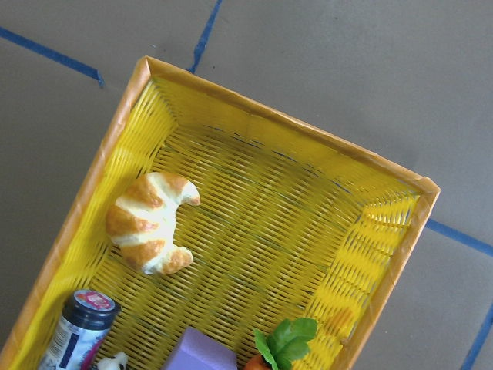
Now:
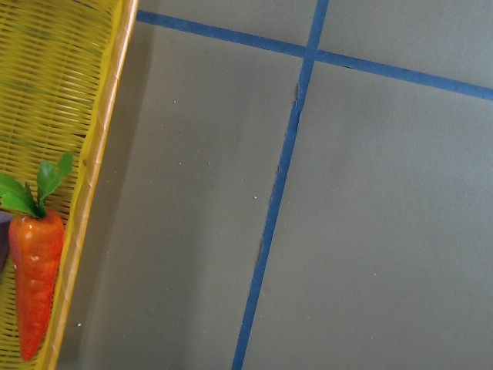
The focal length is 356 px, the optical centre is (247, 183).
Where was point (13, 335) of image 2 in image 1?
out of view
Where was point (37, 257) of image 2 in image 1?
out of view
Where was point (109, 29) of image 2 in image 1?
[359, 213]
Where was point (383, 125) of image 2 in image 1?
out of view
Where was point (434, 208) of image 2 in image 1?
out of view
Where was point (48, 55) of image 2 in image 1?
[298, 220]
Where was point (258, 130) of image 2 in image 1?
[460, 317]
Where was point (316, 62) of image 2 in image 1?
out of view
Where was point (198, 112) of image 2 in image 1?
[413, 292]
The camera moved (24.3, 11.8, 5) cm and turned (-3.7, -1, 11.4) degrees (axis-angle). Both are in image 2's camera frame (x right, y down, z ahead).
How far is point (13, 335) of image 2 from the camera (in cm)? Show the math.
In image 1: out of view, so can't triangulate
Estimated depth ≈ 33.3 cm
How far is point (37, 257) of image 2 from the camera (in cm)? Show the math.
In image 1: out of view, so can't triangulate
Estimated depth ≈ 29.7 cm
